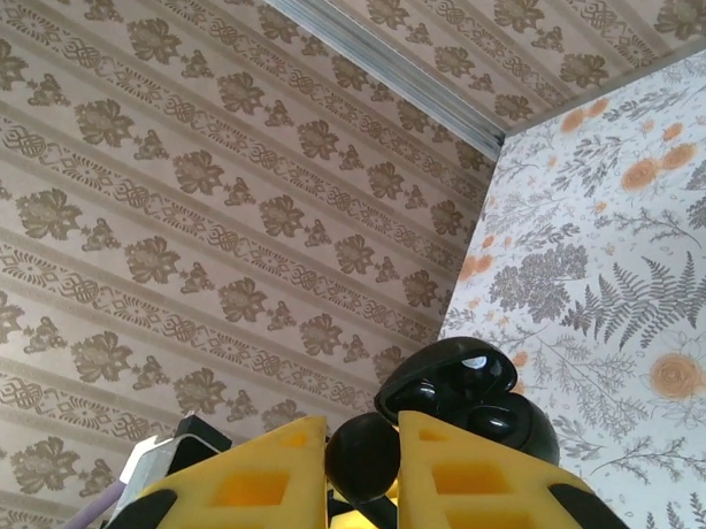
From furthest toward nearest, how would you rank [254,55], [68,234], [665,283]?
[254,55]
[68,234]
[665,283]

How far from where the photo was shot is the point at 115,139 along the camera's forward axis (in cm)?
60.9

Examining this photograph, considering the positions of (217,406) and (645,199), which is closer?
(645,199)

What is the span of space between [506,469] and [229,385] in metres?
0.632

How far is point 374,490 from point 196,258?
60.4 cm

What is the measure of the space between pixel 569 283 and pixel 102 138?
24.74 inches

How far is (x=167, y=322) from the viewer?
0.621 m

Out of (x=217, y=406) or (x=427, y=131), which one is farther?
(x=427, y=131)

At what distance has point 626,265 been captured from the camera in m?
0.470

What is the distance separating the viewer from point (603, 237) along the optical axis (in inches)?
20.11

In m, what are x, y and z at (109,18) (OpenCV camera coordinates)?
(-0.336, -0.339, 0.615)

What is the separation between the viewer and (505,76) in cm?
72.2

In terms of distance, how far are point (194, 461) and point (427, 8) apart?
2.264 feet

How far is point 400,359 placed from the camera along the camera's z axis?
2.501 ft

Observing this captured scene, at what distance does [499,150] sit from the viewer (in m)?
0.857

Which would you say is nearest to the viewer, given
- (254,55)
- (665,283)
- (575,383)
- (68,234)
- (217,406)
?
(665,283)

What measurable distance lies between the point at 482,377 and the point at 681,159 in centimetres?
47.6

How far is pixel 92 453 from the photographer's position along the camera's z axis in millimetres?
574

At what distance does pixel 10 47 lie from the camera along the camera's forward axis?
56.6 centimetres

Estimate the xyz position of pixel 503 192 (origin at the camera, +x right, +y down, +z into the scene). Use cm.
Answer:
(24.4, -11.7, 72.8)

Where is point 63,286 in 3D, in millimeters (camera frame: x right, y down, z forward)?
(-372, 29, 573)

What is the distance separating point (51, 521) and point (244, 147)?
1.813 ft
